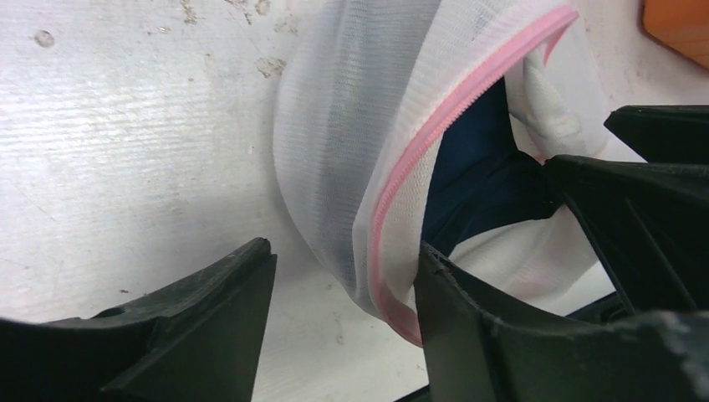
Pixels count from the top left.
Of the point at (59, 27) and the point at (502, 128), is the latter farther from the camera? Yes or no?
yes
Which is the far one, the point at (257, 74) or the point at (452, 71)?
The point at (257, 74) is further away.
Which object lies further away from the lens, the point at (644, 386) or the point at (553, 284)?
The point at (553, 284) sits farther back.
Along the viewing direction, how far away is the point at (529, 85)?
That's 7.1 inches.
